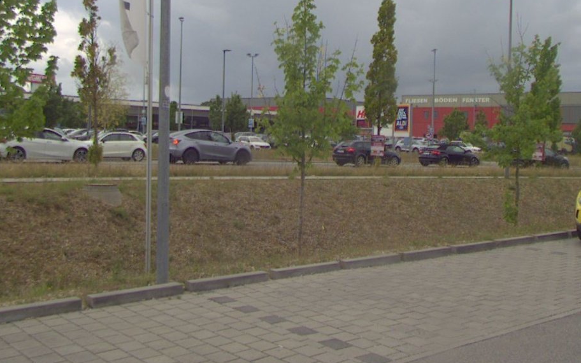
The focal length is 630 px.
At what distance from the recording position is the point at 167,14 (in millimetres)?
6590

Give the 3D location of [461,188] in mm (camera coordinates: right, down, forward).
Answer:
(5793, 229, 21978)

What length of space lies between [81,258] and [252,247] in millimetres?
3916

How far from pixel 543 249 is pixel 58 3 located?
790cm

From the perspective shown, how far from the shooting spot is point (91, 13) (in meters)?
19.1

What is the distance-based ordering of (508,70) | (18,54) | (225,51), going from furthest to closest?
(225,51), (508,70), (18,54)

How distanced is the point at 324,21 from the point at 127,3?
425 centimetres

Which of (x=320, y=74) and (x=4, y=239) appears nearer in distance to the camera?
(x=4, y=239)

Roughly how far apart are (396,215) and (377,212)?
65 cm

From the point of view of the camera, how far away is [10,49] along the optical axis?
28.0 ft

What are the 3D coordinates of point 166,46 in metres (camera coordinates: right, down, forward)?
(-1.32, -1.39, 6.62)

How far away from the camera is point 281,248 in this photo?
14.6 meters

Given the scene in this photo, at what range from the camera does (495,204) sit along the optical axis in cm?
2171

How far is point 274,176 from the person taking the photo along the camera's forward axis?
60.3 feet

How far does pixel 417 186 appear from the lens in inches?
825

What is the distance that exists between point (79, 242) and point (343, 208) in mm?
7952

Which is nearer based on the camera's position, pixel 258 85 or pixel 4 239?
pixel 4 239

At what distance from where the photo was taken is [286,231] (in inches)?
605

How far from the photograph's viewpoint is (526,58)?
17687 millimetres

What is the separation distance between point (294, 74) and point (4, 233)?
6.35m

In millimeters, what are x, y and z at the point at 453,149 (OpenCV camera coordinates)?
(9568, -1840, 37895)

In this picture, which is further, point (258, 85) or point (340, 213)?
point (340, 213)

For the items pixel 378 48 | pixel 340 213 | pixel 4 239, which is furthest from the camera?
pixel 378 48
